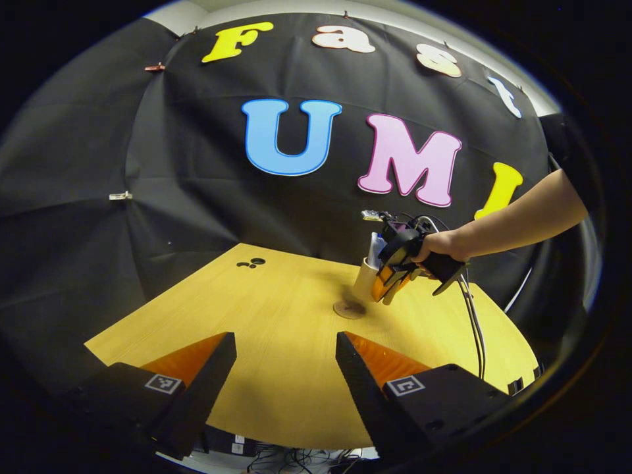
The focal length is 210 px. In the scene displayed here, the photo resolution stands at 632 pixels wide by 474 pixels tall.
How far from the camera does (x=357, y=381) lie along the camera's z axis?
95 millimetres

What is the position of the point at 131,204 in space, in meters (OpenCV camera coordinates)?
(-0.632, -0.136, 0.516)

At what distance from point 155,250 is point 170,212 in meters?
0.173

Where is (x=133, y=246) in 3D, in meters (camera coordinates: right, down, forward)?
(-0.649, 0.036, 0.551)

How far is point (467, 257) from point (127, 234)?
3.074ft

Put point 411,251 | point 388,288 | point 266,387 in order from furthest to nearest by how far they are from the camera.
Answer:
point 388,288 > point 411,251 > point 266,387

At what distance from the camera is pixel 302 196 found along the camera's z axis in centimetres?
70.2

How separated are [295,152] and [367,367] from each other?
665mm

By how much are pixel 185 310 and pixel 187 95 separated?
2.703 ft

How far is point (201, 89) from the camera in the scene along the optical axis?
50.5 cm

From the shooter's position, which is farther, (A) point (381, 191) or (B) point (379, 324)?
(A) point (381, 191)

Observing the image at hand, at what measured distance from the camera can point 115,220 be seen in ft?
1.516

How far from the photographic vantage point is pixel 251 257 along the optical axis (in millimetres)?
723

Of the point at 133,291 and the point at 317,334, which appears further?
the point at 133,291

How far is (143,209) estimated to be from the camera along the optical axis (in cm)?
55.5

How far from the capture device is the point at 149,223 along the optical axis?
58.2 cm

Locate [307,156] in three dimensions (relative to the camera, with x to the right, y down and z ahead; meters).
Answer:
(-0.022, -0.293, 0.631)

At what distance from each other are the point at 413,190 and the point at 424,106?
0.369m

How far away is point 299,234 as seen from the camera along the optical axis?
30.77 inches

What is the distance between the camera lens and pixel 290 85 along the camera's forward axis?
543 millimetres

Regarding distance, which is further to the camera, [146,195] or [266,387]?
[146,195]

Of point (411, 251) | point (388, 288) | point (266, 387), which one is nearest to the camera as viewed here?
point (266, 387)

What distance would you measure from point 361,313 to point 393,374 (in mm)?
442
